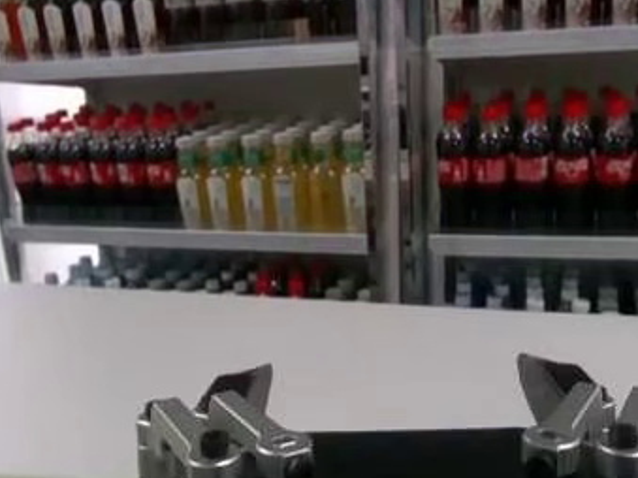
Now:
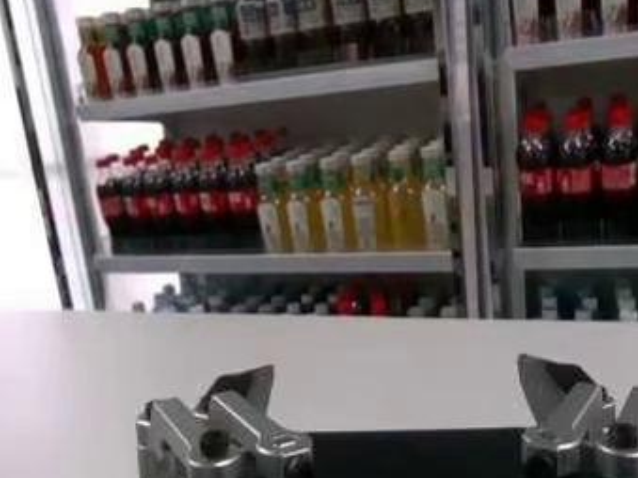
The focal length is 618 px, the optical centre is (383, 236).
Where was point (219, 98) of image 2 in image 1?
[140, 67]
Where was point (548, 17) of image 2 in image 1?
[472, 9]
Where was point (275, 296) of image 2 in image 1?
[195, 272]
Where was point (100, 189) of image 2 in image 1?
[11, 154]
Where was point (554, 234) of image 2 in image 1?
[468, 222]
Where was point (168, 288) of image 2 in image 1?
[85, 260]
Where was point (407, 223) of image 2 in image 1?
[327, 204]
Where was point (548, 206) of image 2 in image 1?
[463, 194]
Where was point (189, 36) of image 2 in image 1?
[110, 0]
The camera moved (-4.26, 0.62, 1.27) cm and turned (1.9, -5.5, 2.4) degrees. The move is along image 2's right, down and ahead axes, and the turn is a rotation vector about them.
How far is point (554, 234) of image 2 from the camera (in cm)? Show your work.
In image 1: (468, 222)
Lens distortion: small
Corrected for the turn = (468, 222) rotated by (-1.9, 5.5, -2.4) degrees = (529, 238)
Parallax in x = 529 - 554 = -25 px
Pixels from centre = 529 - 383 = 146 px
Depth = (focal length × move right - pixels from centre × move ahead) / parallax = (618 × (-4.26) - 146 × 1.27) / (-25) = (-2632.68 - 185.42) / (-25) = -2818.1 / (-25) = 112.7 cm
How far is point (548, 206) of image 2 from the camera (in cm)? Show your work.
In image 1: (463, 194)
Lens distortion: small
Corrected for the turn = (463, 194) rotated by (-1.9, 5.5, -2.4) degrees = (523, 209)
Parallax in x = 523 - 548 = -25 px
Pixels from centre = 523 - 383 = 140 px
Depth = (focal length × move right - pixels from centre × move ahead) / parallax = (618 × (-4.26) - 140 × 1.27) / (-25) = (-2632.68 - 177.8) / (-25) = -2810.48 / (-25) = 112.4 cm
